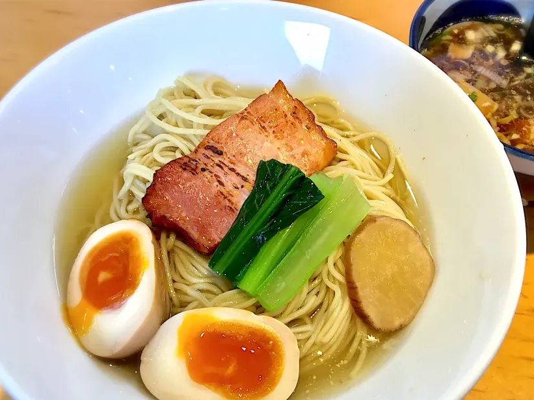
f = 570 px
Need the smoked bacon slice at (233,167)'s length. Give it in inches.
3.0 in
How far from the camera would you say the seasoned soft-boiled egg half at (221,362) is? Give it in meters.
0.190 m
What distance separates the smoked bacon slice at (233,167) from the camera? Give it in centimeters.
22.7 cm
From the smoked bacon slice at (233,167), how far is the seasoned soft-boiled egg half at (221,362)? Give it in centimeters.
7.8 cm
